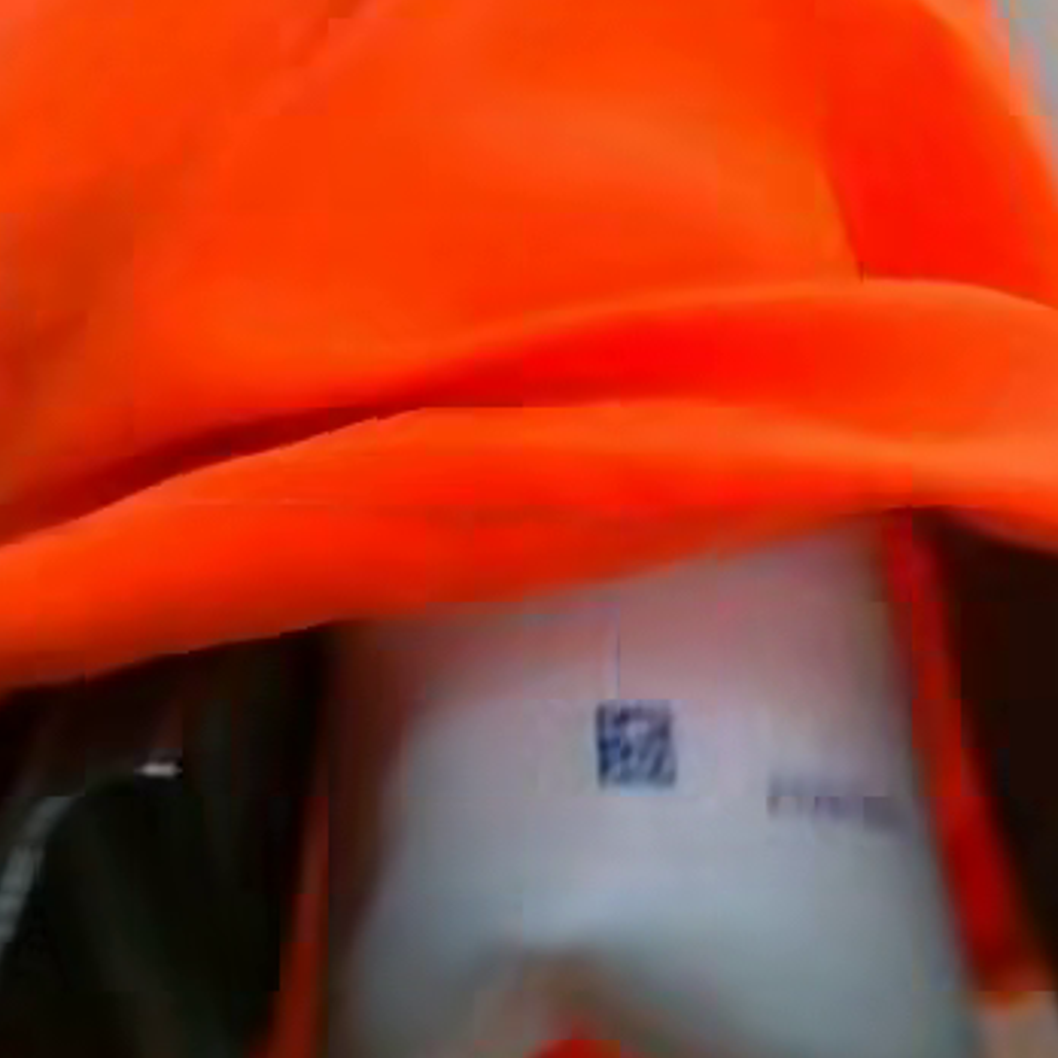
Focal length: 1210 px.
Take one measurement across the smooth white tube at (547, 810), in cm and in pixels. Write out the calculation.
Actual size ≈ 3.4 cm
Endpoints: (335, 810), (922, 810)
Size in pixels = 922 - 335 = 587 px
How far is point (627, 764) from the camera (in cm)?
6.3
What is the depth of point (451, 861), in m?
0.06
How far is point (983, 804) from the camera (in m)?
0.08
